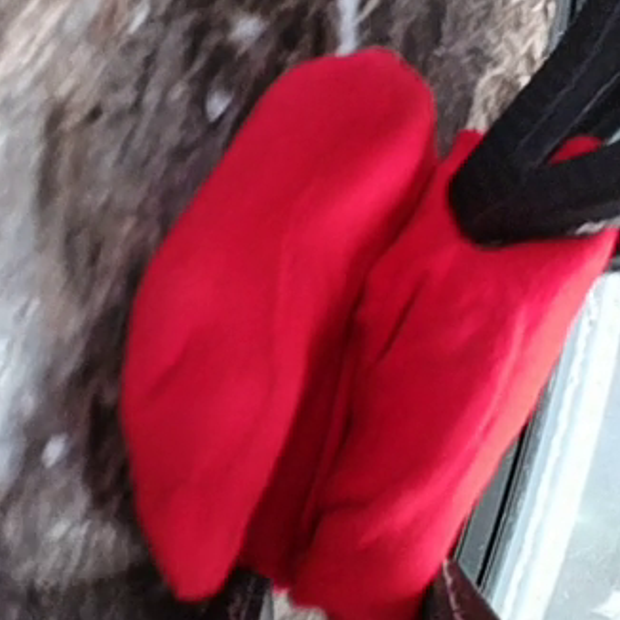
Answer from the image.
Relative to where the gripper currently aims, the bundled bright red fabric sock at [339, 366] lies 0.1 cm left and 3.0 cm up.
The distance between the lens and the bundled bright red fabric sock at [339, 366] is 9.3 cm.
